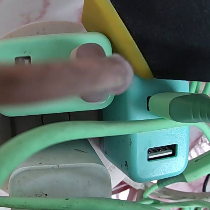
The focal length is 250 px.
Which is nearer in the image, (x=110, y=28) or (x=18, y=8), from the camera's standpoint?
(x=110, y=28)

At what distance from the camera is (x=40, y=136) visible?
73 mm

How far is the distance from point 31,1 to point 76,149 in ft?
0.350

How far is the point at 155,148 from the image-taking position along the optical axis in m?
0.090

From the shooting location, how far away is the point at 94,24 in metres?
0.083

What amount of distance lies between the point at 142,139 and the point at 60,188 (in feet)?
0.108

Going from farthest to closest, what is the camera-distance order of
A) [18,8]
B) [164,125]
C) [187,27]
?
[18,8] → [164,125] → [187,27]

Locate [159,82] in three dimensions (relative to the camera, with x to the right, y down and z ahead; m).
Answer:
(0.020, -0.008, 0.087)

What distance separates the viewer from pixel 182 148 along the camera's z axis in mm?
91

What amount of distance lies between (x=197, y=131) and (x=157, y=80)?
10.5 cm

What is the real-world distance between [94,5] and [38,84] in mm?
30

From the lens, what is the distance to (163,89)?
0.087 meters

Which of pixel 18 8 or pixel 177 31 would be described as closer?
pixel 177 31

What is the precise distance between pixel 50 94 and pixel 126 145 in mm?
33

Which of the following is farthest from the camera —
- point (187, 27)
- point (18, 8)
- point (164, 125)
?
point (18, 8)

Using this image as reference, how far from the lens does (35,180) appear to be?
69mm

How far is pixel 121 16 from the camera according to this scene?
69 millimetres

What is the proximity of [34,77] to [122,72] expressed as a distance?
0.028 meters

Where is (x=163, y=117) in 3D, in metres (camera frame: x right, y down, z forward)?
(0.020, 0.004, 0.081)

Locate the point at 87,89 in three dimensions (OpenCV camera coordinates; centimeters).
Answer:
(-0.5, -0.5, 7.9)

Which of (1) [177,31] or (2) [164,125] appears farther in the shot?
(2) [164,125]

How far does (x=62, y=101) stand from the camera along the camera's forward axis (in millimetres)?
82

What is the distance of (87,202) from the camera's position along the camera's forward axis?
0.070 meters
